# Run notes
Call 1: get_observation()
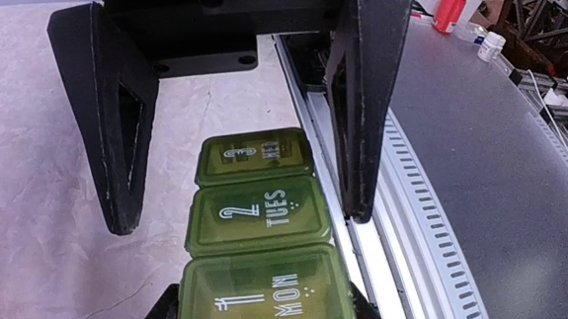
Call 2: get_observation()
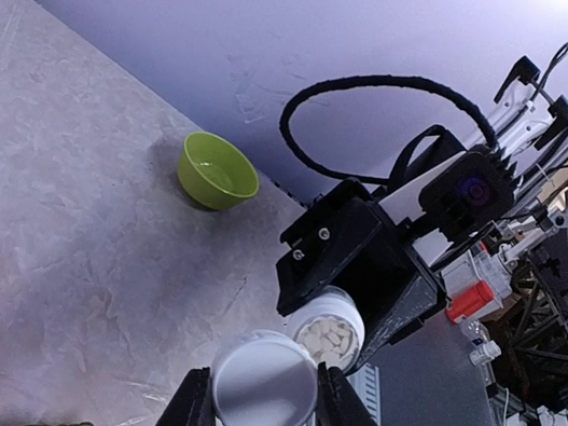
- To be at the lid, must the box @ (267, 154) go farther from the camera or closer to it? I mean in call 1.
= closer
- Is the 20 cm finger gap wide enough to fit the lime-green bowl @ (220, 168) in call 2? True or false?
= True
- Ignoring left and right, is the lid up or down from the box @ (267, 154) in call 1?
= down
